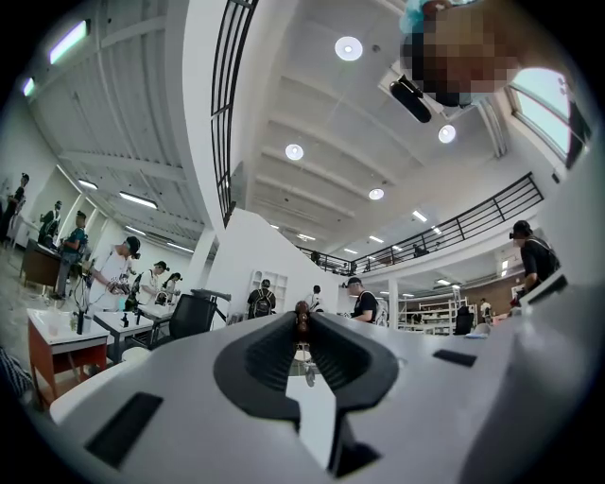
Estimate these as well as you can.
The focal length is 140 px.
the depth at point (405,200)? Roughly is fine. 5.4 meters.
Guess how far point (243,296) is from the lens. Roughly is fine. Somewhere near 3.6 meters.
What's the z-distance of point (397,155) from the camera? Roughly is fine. 4.5 meters or so.
